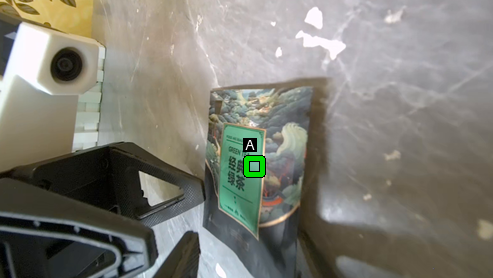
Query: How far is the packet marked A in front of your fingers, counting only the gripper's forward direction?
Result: Counting only the direction the gripper points, the packet marked A is ahead of the jaw tips by 0.027 m.
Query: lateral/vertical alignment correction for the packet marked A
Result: In the wrist camera view, aligning the jaws with the packet marked A takes a move of 0.006 m right and 0.019 m up.
